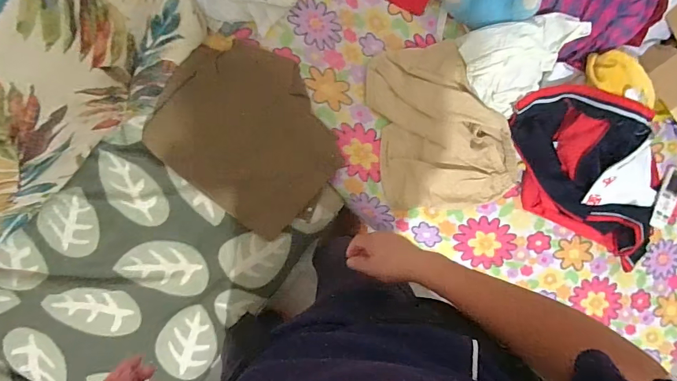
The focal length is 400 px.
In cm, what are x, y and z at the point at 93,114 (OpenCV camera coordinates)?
(-45.0, -13.9, 73.8)

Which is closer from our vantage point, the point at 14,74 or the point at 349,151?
the point at 14,74

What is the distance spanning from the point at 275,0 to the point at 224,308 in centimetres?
67.5

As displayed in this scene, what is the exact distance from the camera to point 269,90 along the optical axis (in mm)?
868

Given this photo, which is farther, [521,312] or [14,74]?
[14,74]

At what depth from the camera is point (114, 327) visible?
869 mm

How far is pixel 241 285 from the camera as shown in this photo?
89.6cm

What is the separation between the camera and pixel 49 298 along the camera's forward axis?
84.7 centimetres

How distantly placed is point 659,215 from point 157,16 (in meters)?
1.25

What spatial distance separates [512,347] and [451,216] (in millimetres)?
588

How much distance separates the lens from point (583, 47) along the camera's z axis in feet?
2.93

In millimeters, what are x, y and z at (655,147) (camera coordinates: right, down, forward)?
(803, -108, 1015)

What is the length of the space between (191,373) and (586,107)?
1037mm

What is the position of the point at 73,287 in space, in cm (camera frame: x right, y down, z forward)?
(-56.8, 20.7, 85.9)

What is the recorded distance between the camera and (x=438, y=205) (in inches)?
36.88

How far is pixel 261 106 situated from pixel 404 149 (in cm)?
33.5

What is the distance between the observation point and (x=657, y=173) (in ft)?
3.27

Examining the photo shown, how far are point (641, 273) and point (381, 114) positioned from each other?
30.94 inches

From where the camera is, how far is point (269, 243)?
90.4 cm

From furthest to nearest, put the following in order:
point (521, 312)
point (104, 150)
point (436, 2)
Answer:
point (436, 2) > point (104, 150) > point (521, 312)

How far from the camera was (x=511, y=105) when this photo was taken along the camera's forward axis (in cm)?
86.8

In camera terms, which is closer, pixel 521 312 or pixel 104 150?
pixel 521 312

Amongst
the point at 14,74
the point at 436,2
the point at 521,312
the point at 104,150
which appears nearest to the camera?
the point at 521,312
